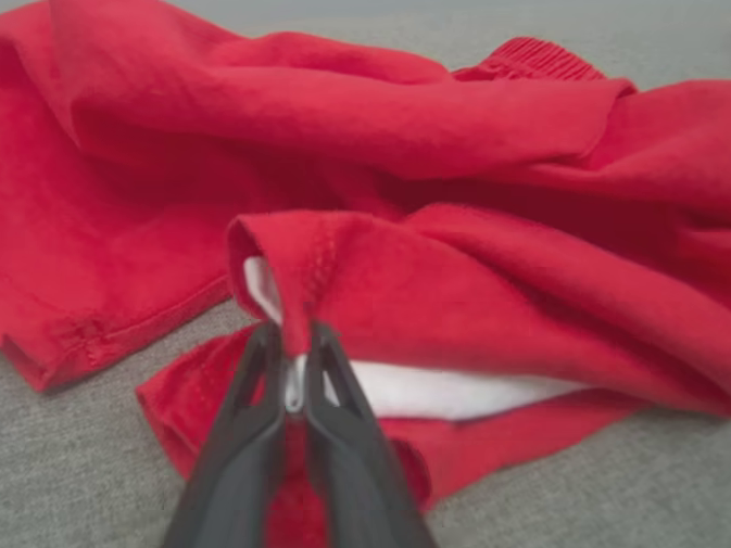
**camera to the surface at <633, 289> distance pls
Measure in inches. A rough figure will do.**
5 in

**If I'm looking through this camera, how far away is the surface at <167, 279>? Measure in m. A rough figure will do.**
0.14 m

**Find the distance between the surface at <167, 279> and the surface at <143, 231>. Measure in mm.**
22 mm

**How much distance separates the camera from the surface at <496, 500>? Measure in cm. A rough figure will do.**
12 cm

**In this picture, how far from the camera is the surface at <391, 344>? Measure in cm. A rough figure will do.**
12 cm

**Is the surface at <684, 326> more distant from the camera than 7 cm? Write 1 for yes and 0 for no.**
1

